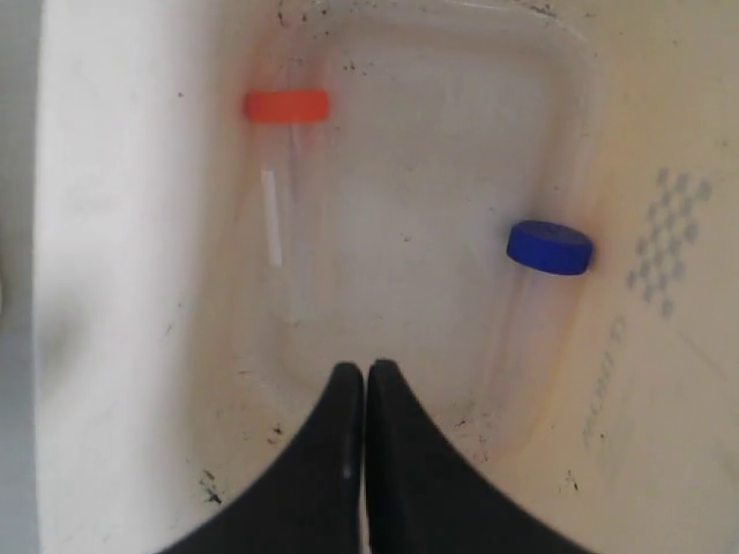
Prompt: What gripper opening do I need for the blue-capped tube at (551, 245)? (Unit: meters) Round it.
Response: It's about 0.03 m across.

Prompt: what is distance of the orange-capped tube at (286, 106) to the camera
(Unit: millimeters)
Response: Around 233 mm.

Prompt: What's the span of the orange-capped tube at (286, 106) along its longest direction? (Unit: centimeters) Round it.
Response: Around 4 cm long.

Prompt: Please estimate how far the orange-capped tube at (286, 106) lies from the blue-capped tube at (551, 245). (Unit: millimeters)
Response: 122 mm

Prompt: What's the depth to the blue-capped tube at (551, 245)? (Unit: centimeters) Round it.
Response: Depth: 23 cm.

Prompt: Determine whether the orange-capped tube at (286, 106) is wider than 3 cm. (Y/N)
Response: N

